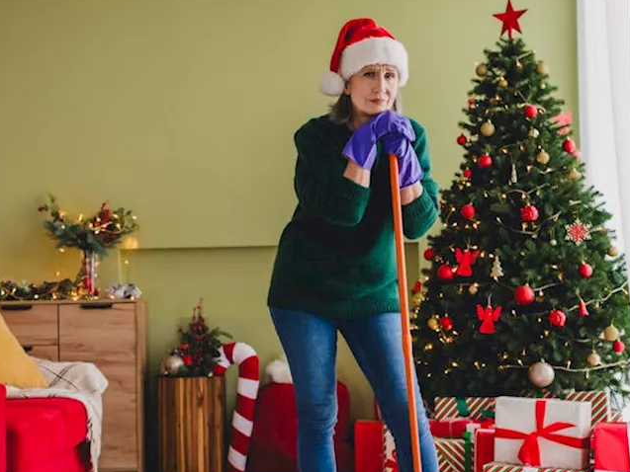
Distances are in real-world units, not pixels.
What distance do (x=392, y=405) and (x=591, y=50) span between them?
303 centimetres

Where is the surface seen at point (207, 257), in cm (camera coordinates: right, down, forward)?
(-55, 11, 567)

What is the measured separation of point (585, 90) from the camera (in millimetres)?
5493

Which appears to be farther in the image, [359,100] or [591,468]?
[591,468]

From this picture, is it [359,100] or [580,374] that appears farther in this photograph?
[580,374]

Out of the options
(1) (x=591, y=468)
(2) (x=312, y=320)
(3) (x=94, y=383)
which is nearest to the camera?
(2) (x=312, y=320)

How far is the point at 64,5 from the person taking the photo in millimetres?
5757

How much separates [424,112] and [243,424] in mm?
1803

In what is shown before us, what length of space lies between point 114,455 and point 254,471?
0.67 metres

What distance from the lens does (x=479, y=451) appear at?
409cm

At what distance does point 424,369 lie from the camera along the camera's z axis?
4.54 meters

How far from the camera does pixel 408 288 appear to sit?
554 centimetres

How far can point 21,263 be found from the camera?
5.63 m

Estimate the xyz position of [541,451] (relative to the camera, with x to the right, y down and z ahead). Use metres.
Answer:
(0.79, 0.76, 3.94)

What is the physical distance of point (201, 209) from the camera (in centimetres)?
564

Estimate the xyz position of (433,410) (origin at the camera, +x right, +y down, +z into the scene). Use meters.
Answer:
(0.47, 0.70, 4.47)

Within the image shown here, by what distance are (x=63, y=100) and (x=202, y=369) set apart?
1.59 metres

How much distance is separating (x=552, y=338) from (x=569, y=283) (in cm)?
22

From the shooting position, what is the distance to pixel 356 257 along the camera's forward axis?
2.98 meters

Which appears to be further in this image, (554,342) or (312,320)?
(554,342)

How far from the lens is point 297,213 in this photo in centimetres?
305

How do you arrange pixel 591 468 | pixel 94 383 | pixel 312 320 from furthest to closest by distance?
1. pixel 94 383
2. pixel 591 468
3. pixel 312 320

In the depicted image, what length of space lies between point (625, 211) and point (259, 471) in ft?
6.69
